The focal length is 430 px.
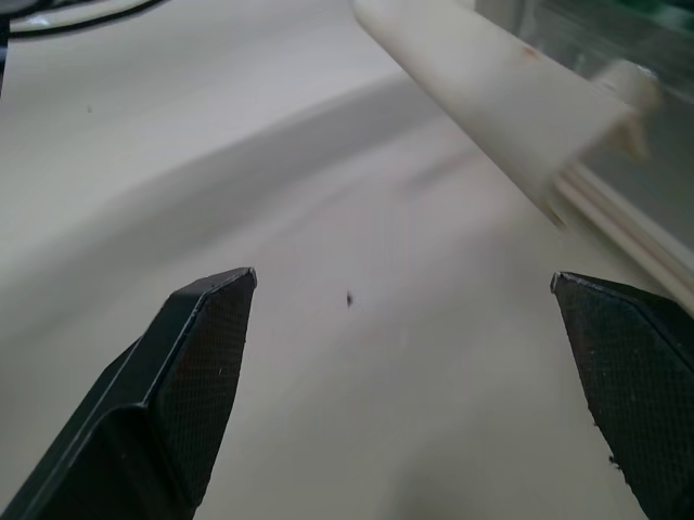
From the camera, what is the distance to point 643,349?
0.071 metres

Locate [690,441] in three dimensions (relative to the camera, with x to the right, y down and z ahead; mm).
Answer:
(51, 27, 61)

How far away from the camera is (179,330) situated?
68mm

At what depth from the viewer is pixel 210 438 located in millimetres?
74

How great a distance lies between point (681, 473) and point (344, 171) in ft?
0.799

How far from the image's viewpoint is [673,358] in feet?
0.211

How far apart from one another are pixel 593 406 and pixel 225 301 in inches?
3.02

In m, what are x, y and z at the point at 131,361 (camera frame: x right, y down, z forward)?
(-0.031, 0.015, 0.064)

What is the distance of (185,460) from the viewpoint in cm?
6.5

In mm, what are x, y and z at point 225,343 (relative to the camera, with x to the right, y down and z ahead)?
(-22, 16, 82)

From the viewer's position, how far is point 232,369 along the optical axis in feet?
0.281

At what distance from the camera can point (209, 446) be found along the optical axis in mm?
74

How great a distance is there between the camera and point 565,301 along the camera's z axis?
9.8 centimetres

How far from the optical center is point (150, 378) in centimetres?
6.0
